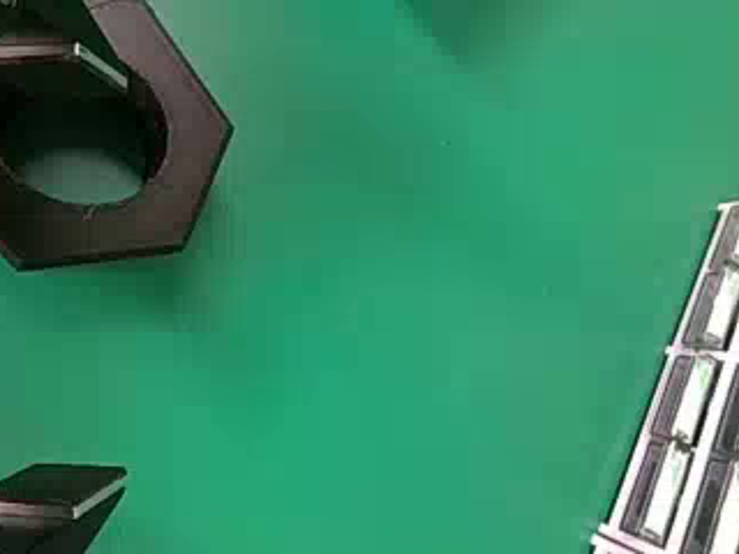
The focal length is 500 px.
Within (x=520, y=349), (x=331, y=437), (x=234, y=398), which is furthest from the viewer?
(x=520, y=349)

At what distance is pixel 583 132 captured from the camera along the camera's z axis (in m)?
0.37

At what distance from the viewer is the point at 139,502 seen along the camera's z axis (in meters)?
0.21

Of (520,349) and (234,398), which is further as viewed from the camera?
(520,349)

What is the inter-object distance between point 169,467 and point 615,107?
394mm

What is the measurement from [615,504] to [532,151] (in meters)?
0.29

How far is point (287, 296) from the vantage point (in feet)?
0.82

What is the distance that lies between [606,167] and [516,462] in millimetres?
233

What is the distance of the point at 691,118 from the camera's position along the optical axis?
451 mm

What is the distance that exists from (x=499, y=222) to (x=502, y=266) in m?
0.03

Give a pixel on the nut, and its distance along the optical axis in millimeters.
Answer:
(125,227), 164 millimeters

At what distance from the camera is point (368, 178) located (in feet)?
0.89

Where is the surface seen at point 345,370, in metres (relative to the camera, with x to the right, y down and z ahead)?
(-0.013, 0.050, 0.267)

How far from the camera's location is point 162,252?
174 millimetres

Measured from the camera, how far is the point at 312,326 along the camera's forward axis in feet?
0.84

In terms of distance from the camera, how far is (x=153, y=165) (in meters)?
0.19

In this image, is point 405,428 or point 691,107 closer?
point 405,428

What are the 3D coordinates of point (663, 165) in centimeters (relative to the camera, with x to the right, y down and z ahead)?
(25.4, -9.7, 42.8)
